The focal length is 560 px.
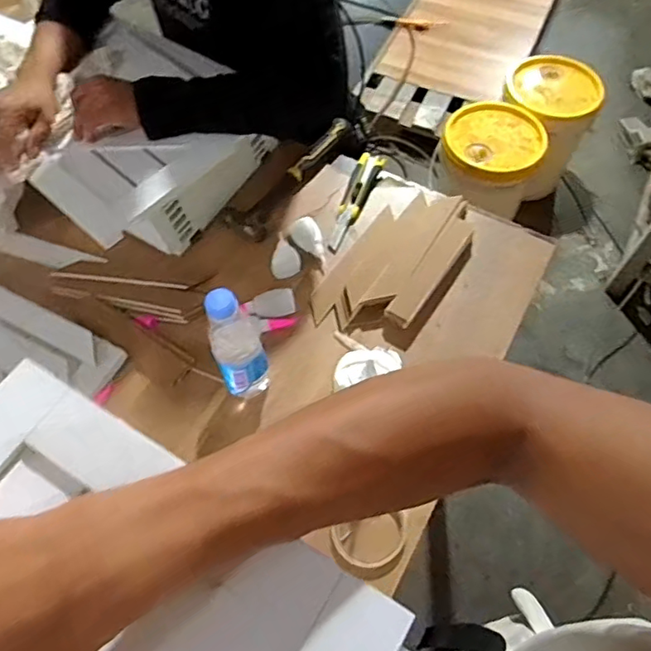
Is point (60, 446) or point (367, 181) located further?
point (367, 181)

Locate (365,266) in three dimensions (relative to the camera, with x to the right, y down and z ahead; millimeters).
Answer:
(60, -88, 839)

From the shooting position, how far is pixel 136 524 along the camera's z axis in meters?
0.237

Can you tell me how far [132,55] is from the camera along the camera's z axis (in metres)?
0.871

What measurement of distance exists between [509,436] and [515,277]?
0.575 m

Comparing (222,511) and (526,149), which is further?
(526,149)

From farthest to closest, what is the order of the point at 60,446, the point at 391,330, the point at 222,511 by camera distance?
the point at 391,330, the point at 60,446, the point at 222,511

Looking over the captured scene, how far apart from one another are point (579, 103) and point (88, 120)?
70.85 inches

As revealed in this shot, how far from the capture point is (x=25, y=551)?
0.222 meters

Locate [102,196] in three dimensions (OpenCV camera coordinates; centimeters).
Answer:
(-29.4, -17.0, 74.2)

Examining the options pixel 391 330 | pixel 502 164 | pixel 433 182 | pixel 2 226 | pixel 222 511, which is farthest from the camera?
pixel 433 182

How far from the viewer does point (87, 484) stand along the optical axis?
0.314 m

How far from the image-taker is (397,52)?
244.0cm

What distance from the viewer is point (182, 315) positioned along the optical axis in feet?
2.688

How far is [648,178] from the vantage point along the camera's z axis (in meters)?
2.272

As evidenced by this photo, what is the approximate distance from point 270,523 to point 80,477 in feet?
0.405

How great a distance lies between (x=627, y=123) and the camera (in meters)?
2.454

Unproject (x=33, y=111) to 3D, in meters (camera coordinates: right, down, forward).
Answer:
(-0.396, -0.290, 0.763)

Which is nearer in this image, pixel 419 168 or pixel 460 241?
pixel 460 241

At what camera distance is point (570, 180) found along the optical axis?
7.655ft

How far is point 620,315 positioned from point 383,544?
1589mm

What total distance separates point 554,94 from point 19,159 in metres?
1.892

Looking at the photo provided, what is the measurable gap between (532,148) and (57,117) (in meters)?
1.482
